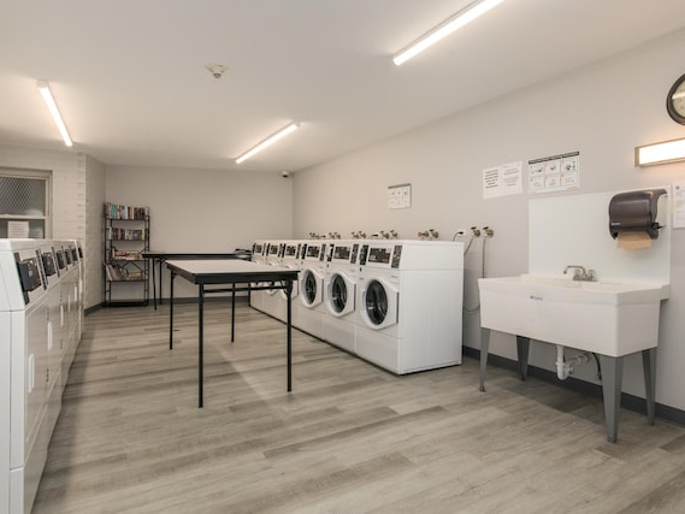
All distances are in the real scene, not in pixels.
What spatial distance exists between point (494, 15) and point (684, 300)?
2.17m

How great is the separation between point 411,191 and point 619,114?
2309 millimetres

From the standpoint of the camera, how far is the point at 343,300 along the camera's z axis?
4364 mm

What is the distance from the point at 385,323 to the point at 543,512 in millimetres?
1993

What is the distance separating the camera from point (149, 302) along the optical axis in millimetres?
7469

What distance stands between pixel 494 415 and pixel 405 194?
115 inches

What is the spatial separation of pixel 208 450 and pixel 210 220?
241 inches

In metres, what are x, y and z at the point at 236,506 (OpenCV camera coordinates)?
(-0.45, 1.07, 1.76)

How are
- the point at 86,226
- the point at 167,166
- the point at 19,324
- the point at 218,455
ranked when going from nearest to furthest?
the point at 19,324 → the point at 218,455 → the point at 86,226 → the point at 167,166

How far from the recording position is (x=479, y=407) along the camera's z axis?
2.81 m

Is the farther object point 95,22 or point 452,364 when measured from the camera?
point 452,364

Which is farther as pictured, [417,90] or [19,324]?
[417,90]

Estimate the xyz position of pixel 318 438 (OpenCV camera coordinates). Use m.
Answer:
(-0.14, 1.06, 2.36)

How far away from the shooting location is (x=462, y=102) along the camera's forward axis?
12.8 ft

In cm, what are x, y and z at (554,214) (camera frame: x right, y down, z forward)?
(174, -35, 328)

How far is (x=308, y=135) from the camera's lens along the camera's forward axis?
17.3 ft

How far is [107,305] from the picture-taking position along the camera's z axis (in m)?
7.09

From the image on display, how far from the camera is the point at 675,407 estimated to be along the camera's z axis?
257 cm

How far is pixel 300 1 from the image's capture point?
2.32 meters

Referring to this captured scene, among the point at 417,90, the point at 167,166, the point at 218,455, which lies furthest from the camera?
the point at 167,166

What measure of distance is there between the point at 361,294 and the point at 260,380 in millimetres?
1238

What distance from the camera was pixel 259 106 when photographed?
4160mm

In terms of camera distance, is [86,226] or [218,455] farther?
[86,226]
